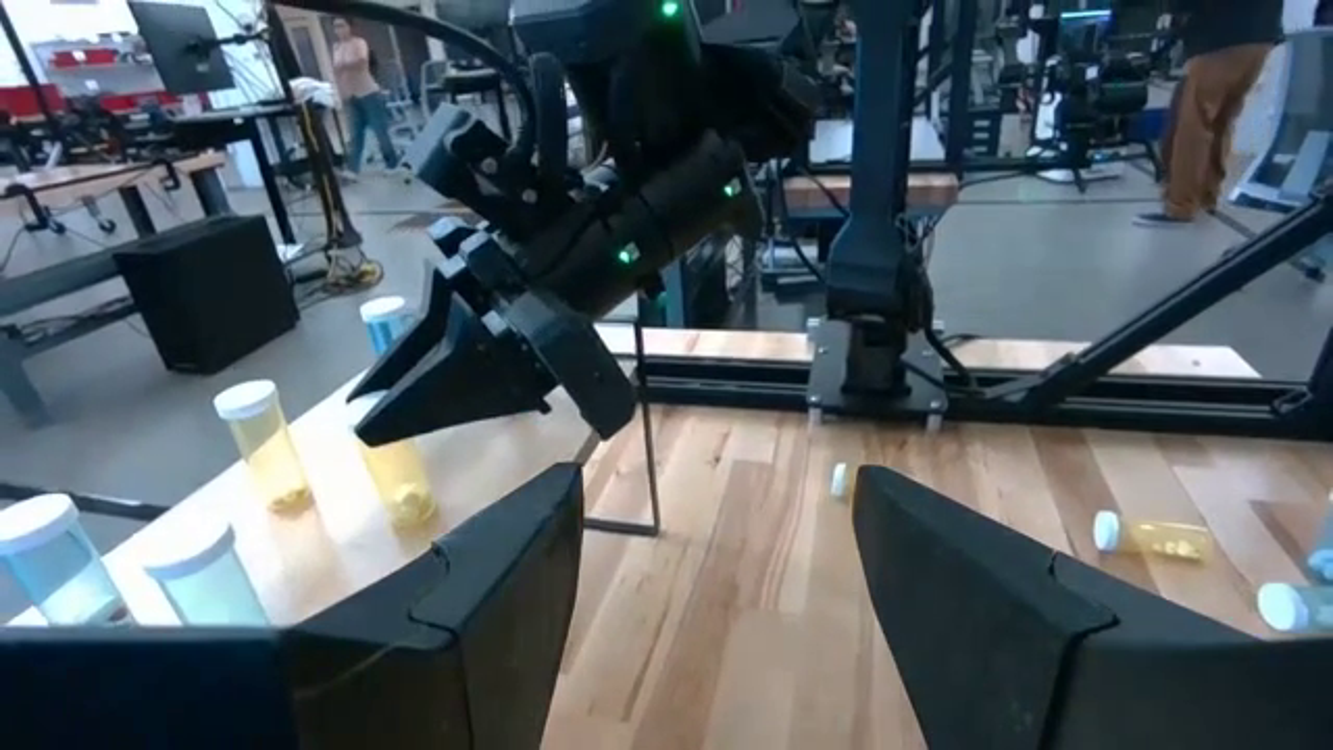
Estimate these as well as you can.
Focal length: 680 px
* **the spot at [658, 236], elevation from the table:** 26.5 centimetres.
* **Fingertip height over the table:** 27.6 centimetres.
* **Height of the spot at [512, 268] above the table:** 26.2 centimetres.
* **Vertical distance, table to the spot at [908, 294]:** 11.5 centimetres.
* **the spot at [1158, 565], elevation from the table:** 0.0 centimetres.
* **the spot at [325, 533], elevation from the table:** 14.6 centimetres.
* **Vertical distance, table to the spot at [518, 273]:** 26.0 centimetres.
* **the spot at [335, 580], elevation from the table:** 14.7 centimetres.
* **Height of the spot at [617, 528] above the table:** 0.0 centimetres.
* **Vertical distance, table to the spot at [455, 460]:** 14.6 centimetres.
